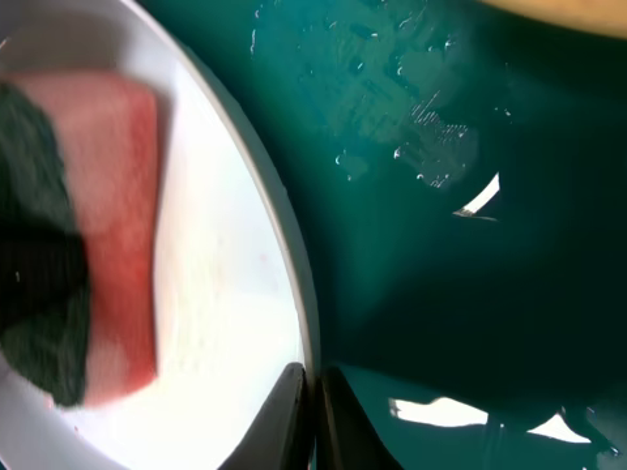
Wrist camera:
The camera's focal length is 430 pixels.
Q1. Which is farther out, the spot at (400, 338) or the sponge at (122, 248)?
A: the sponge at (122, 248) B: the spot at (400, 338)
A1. A

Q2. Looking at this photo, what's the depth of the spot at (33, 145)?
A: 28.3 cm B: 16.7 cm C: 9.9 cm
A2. C

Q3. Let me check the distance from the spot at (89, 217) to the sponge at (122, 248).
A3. 1.3 cm

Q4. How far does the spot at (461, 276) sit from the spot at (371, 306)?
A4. 2.2 cm

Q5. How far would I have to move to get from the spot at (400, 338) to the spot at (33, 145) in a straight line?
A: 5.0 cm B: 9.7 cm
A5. B

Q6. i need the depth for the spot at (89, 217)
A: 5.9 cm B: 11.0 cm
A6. B

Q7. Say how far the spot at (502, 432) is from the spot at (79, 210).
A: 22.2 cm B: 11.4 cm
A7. B

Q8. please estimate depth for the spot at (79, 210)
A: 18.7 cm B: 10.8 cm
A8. B

